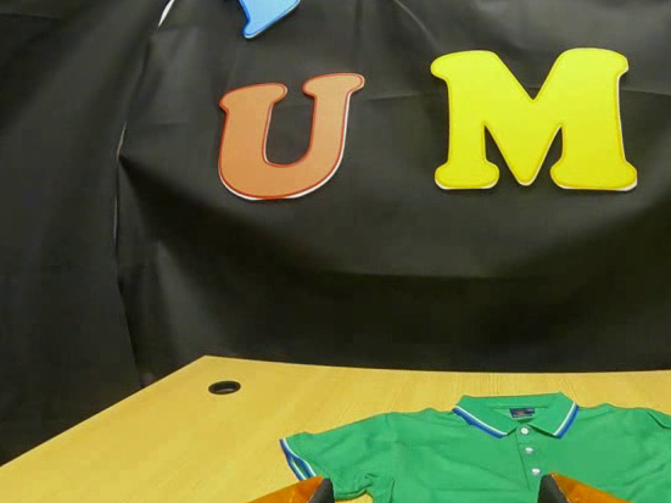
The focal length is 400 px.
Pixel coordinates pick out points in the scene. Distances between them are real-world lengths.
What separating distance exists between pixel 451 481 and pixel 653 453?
0.236 metres

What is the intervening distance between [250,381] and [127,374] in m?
0.478

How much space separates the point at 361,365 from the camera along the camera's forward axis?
0.717 metres

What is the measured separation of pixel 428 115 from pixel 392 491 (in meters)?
0.668

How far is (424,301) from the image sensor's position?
2.174ft

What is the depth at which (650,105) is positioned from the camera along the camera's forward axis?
49.8 centimetres

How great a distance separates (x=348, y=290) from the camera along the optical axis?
71.4 cm

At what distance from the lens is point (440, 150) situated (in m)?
0.659

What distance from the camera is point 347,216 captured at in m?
0.708

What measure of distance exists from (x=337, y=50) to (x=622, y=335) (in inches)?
33.94

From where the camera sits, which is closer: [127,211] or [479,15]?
[479,15]

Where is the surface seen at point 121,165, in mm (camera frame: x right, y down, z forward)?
(-567, -265, 887)

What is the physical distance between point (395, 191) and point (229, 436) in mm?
516

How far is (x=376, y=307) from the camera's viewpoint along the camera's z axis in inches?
27.42

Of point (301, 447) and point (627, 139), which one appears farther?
point (627, 139)

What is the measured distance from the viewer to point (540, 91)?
0.575 meters

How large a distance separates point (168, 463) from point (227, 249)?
529mm

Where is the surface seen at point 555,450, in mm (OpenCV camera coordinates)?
(229, 243, 319)

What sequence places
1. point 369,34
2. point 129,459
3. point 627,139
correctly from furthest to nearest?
point 369,34, point 627,139, point 129,459

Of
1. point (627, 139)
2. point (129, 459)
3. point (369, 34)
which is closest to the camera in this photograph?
point (129, 459)

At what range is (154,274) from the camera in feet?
2.872

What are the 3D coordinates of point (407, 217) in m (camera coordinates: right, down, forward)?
(0.124, -0.069, 0.672)

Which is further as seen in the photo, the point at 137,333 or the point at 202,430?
the point at 137,333
